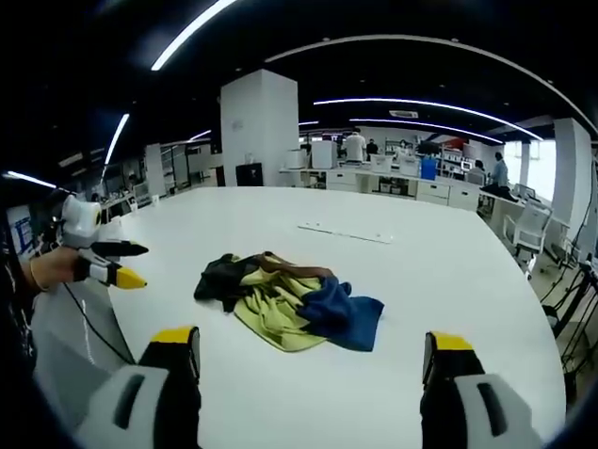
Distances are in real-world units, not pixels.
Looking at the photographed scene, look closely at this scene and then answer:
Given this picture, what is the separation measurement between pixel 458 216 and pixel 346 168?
2.008 metres

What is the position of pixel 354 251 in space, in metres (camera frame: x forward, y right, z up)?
(0.470, 0.136, -0.066)

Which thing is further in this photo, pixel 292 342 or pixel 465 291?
pixel 465 291

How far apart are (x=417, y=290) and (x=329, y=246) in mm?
253

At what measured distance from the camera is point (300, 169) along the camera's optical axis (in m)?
2.677

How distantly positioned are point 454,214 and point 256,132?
2.797 metres

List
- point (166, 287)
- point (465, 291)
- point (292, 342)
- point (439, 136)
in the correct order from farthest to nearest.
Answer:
1. point (439, 136)
2. point (166, 287)
3. point (465, 291)
4. point (292, 342)

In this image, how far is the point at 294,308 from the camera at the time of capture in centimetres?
26.4

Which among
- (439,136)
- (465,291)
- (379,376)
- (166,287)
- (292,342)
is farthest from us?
(439,136)

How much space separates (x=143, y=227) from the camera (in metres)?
0.798

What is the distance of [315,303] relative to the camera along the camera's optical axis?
0.829 ft

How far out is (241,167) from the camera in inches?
111.36

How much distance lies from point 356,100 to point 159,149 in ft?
19.379

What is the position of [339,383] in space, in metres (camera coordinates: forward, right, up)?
(0.170, 0.045, -0.182)

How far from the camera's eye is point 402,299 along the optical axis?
294mm

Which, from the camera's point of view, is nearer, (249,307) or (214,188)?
(249,307)

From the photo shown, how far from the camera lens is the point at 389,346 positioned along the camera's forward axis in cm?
21.0

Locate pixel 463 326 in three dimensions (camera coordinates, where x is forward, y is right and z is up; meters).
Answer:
(0.204, 0.265, -0.158)

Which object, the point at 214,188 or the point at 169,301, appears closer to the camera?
the point at 169,301

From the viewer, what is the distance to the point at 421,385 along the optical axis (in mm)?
141

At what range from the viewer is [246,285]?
0.325 m

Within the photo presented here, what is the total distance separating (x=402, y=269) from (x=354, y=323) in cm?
20.9

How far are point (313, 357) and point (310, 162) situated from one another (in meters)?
2.705
